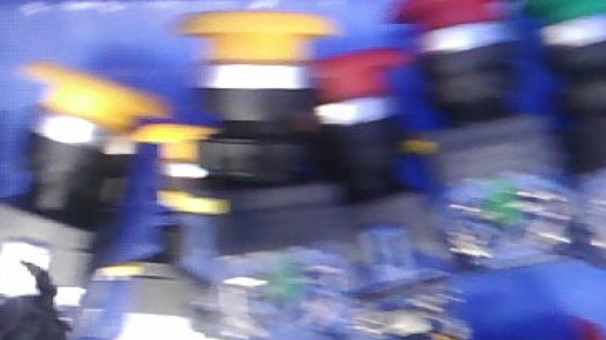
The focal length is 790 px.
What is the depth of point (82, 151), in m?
0.202
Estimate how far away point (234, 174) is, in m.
0.180
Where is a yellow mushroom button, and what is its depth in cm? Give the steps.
Position in the image: (242, 36)
Edges: (258, 12), (258, 63)
Span in pixels = 63 − 12 = 51 px
Real span ≈ 1.2 cm
Depth = focal length × real span / span in pixels = 790 × 1.2 / 51 = 18.6 cm
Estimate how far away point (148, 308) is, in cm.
20.7
